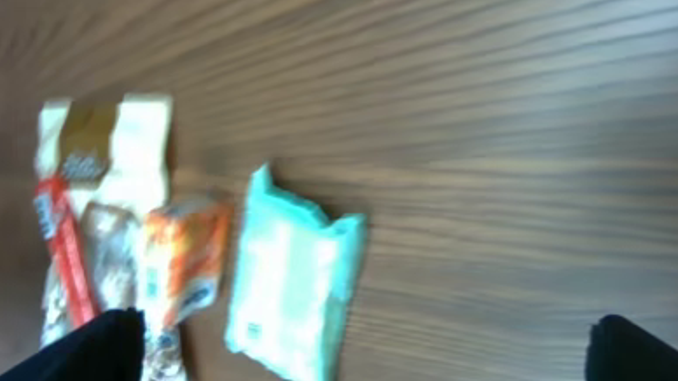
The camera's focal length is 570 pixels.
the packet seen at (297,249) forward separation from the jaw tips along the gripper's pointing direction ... 19.1 centimeters.
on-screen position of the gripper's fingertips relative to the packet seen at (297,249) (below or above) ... Below.
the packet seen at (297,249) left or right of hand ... Left.
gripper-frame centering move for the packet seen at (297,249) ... Left by 4.1 centimeters, down by 12.0 centimeters.
